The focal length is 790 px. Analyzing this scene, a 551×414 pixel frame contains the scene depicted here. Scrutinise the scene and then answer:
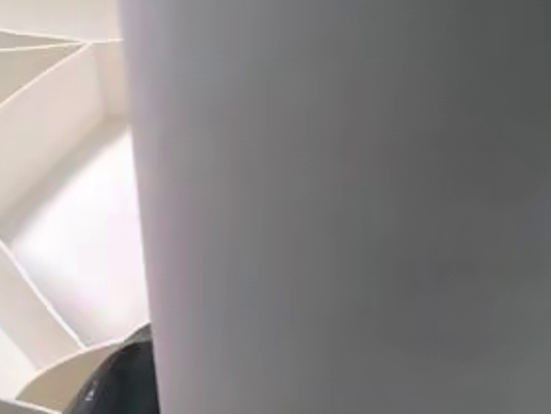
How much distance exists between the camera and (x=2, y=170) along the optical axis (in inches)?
11.05

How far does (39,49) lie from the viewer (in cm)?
32.1

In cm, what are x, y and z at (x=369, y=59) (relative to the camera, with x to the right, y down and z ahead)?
(0.5, -0.8, 4.5)

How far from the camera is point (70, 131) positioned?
0.318m

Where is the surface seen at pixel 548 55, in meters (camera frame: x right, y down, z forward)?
(0.015, -0.008, 0.044)

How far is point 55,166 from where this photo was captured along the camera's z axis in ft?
0.988

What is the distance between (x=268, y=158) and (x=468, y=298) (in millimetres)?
16

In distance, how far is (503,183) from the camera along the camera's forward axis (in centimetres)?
4.7

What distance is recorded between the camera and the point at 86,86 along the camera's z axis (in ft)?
1.072

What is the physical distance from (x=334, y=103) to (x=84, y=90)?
29.4 cm

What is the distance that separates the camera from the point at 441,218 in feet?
0.158

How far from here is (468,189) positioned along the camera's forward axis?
0.047 metres

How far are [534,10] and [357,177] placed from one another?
0.014 meters

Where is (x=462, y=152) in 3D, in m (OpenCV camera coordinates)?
(0.011, -0.003, 0.046)

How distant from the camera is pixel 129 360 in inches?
2.67
